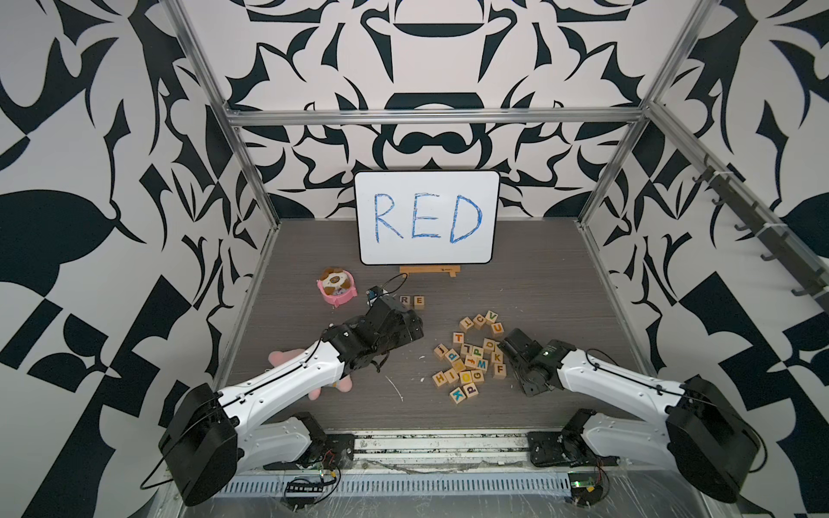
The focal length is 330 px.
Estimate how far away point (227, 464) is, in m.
0.421
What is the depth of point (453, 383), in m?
0.845
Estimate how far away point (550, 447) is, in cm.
75.6
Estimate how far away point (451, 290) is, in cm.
104.6
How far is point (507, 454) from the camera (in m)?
0.759
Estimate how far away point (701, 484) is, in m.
0.438
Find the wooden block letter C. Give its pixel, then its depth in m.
(479, 320), 0.938 m
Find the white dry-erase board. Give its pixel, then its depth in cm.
(403, 216), 97.1 cm
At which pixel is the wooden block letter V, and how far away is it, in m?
(491, 317), 0.948 m
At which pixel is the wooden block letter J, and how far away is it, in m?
(441, 350), 0.886 m
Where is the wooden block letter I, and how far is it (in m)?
(451, 376), 0.842 m
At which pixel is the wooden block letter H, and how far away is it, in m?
(439, 377), 0.840 m
